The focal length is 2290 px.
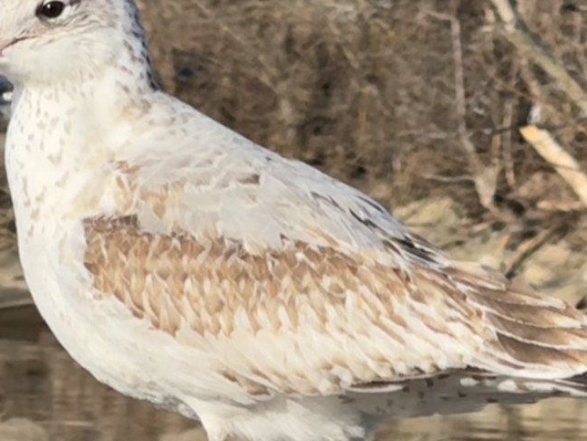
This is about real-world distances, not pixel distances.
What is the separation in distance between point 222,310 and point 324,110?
50.4 feet

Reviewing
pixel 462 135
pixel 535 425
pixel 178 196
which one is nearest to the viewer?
pixel 178 196

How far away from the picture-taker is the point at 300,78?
20.5m

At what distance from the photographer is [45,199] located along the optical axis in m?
5.51

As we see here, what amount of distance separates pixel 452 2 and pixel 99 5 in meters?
13.4

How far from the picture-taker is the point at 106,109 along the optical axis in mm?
5569

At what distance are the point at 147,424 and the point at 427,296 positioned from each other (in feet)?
30.0

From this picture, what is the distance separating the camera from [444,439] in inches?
532

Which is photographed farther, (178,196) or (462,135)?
(462,135)

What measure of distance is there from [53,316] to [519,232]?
1240 cm

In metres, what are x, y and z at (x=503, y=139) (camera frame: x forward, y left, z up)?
(17.44, -1.60, 0.62)

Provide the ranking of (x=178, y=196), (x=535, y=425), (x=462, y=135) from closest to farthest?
(x=178, y=196), (x=535, y=425), (x=462, y=135)

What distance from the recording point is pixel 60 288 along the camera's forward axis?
5.45m

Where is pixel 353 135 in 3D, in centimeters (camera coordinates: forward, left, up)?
(2052, -53, 76)

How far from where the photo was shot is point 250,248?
5.44 m

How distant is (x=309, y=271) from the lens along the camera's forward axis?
5.42 meters

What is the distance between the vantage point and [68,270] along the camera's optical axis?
543 centimetres

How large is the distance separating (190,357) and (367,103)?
1505 cm

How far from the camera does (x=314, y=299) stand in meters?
5.42

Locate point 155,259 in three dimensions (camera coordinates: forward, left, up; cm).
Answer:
(539, 33, -9)

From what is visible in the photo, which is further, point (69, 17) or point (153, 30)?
point (153, 30)

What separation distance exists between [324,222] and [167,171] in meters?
0.40

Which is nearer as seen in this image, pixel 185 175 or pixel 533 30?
pixel 185 175
